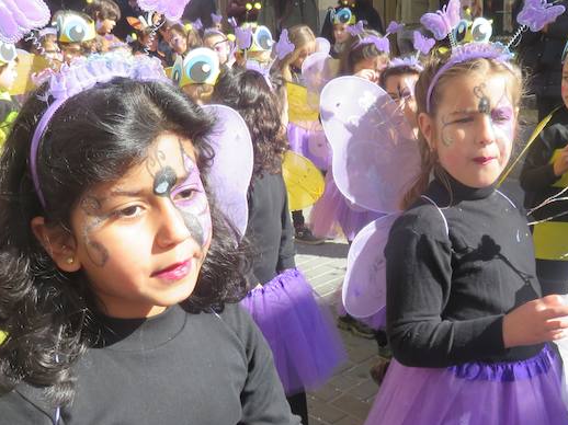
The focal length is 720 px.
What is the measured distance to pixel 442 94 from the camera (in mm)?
1940

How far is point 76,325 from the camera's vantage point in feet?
4.13

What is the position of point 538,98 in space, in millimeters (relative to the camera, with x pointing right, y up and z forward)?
(2430, 1092, 6762)

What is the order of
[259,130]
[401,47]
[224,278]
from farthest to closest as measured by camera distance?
[401,47] → [259,130] → [224,278]

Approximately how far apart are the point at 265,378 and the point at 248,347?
82 mm

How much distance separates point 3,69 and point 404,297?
3264 millimetres

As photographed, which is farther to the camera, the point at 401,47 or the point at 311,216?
the point at 401,47

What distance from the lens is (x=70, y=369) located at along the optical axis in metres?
1.20

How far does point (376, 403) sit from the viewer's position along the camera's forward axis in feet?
7.19

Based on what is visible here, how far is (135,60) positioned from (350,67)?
3836 mm

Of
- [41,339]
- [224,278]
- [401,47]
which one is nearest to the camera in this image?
[41,339]

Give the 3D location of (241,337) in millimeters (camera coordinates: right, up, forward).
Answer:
(-86, -258, 1462)

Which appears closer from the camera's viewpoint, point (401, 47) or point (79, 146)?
point (79, 146)

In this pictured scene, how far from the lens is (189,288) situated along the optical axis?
124cm

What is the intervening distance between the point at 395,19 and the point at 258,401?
31.9ft

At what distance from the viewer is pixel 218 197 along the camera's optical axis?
1.72 meters

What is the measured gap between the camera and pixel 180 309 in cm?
139

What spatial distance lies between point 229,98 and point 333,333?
1.16 m

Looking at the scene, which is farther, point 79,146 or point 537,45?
point 537,45

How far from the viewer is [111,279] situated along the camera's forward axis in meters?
1.21

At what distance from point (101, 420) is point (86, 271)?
0.85 feet

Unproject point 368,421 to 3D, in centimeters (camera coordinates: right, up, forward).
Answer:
(26, -65, 218)

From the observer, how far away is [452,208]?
187 centimetres
